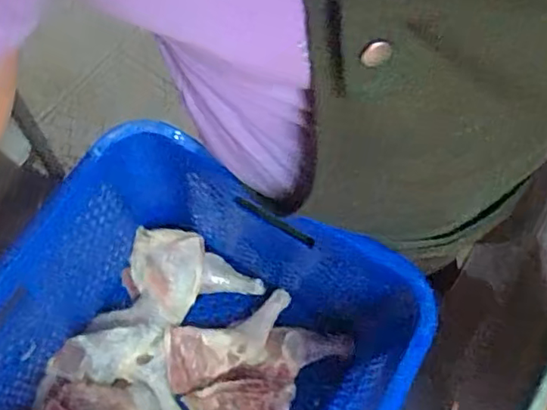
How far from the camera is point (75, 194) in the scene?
1.836 ft

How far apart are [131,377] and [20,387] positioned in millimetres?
137

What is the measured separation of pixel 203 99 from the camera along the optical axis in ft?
1.390

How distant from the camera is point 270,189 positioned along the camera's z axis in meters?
0.459

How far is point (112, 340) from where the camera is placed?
714 mm

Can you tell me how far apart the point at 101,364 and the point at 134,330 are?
5.6 centimetres

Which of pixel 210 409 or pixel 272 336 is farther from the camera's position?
pixel 272 336

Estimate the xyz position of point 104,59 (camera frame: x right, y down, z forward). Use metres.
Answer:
(-0.497, -0.427, 1.686)

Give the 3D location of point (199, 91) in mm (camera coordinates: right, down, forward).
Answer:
(-54, -82, 418)

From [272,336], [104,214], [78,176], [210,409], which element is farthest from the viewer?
[272,336]

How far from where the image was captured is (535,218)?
3.215 ft

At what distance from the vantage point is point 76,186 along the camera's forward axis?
0.555m

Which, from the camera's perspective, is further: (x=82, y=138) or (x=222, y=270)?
(x=82, y=138)

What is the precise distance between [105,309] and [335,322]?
31.2cm

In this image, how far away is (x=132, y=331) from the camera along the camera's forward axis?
72.6cm

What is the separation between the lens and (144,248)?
0.758 meters

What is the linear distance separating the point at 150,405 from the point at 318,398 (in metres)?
0.216

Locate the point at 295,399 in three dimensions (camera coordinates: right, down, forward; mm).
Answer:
(29, 257, 765)

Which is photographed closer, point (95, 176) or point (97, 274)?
point (95, 176)

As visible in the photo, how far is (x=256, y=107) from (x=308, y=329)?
1.584 ft

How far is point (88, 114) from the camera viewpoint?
65.91 inches

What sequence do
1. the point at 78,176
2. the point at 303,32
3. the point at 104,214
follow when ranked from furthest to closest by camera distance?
the point at 104,214 > the point at 78,176 > the point at 303,32

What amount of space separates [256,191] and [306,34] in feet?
0.734
